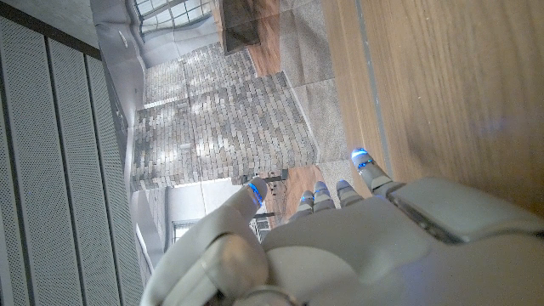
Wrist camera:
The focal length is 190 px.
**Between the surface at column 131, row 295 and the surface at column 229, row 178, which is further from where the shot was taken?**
surface at column 131, row 295

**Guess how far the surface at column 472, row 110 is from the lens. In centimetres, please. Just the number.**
11.1

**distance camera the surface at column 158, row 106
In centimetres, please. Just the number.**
68.7

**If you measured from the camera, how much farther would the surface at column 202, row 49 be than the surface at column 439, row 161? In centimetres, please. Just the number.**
47.8

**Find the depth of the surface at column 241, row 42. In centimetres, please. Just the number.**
59.7

